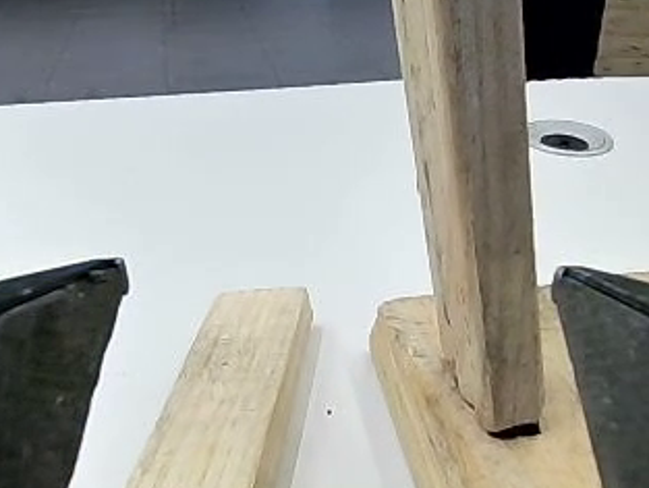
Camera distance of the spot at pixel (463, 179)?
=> about 0.139 m
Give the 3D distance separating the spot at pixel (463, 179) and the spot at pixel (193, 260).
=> about 0.185 m
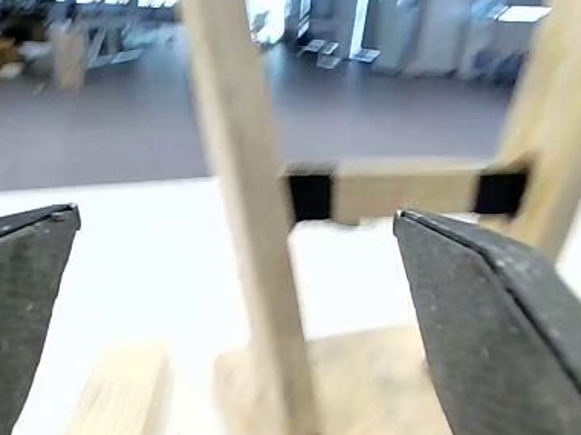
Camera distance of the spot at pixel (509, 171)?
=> about 0.210 m
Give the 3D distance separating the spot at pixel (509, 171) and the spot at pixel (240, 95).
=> about 0.127 m
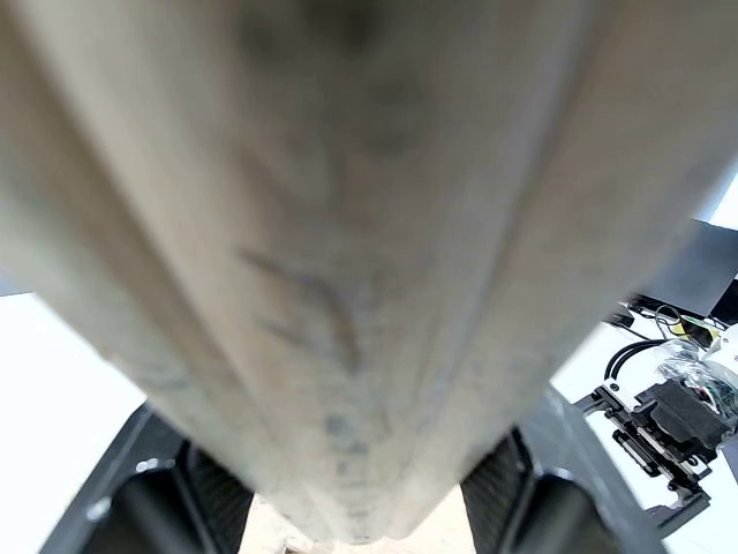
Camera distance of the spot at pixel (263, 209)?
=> about 0.035 m
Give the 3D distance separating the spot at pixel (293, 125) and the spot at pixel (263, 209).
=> about 0.009 m
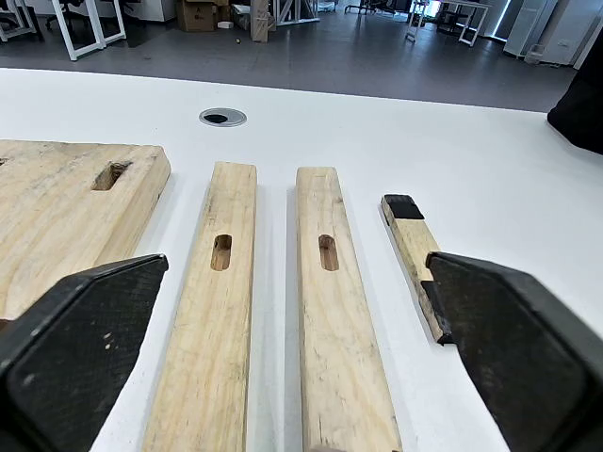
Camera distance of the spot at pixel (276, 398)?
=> about 0.139 m
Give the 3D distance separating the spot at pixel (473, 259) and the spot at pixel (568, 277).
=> about 0.209 m
